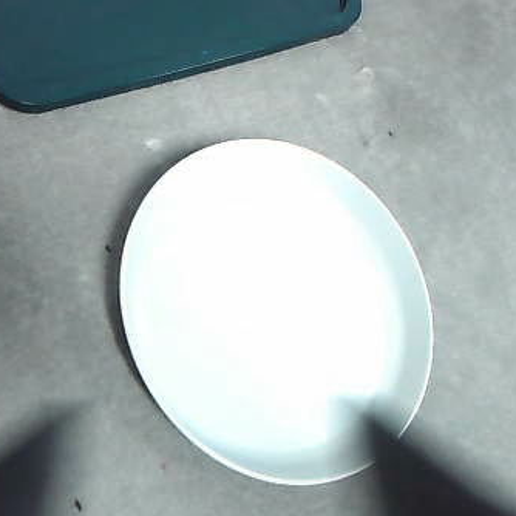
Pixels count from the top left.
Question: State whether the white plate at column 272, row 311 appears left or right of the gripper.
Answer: Right, judging by the image.

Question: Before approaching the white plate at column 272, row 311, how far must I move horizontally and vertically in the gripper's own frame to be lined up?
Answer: The gripper should go 3.1 cm right and 9.6 cm down.

